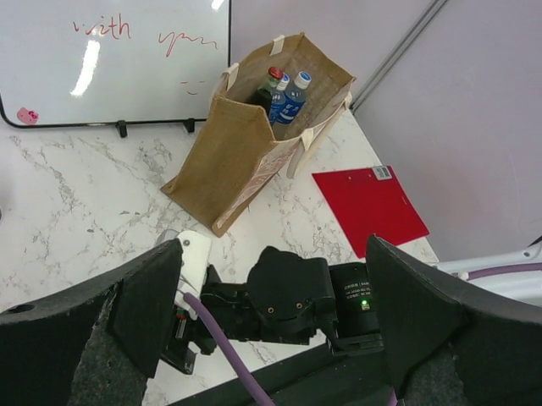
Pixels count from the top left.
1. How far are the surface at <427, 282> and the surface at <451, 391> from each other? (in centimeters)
2.6 cm
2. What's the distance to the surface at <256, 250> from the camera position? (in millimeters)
650 mm
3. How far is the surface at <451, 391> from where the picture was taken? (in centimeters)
7.8 cm
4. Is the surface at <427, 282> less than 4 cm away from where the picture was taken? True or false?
false
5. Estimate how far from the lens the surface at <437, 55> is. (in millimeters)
928 mm
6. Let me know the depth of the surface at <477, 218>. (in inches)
34.3 in
